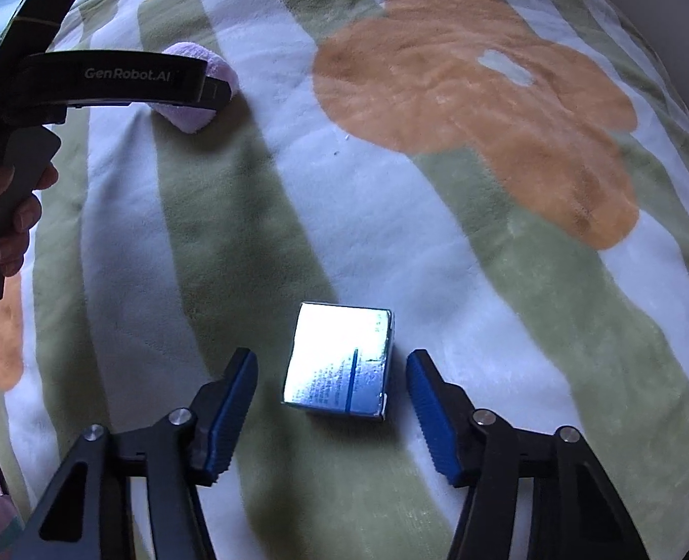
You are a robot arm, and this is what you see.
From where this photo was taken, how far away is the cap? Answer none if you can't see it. none
Which object lies further away from the lens, the point at (383, 94) or the point at (327, 319)? the point at (383, 94)
Seen from the camera, which is farther off, the point at (282, 221) or the small shiny silver-blue box? Answer none if you can't see it. the point at (282, 221)
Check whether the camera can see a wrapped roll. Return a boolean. false
